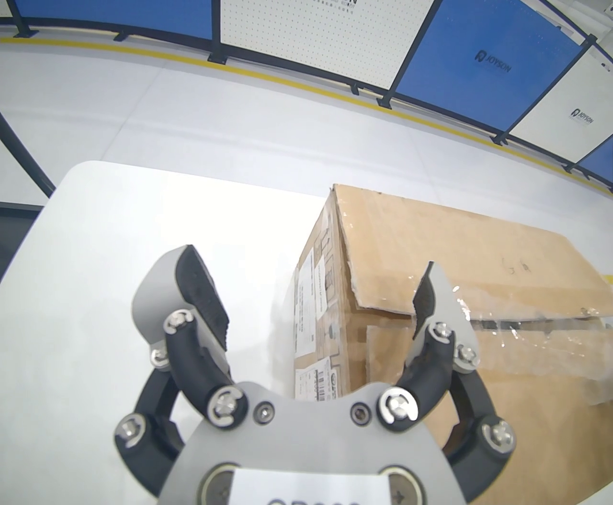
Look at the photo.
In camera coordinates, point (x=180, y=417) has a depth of 8.5 in.
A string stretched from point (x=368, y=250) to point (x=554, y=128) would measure 150.1 in.
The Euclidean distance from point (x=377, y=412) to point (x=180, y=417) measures 9.7 in.
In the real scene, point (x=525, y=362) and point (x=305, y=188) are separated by 48.8 in, point to point.
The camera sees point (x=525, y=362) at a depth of 5.7 in.
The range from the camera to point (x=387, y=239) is 6.6 in.
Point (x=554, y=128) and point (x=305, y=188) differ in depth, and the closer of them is point (x=305, y=188).
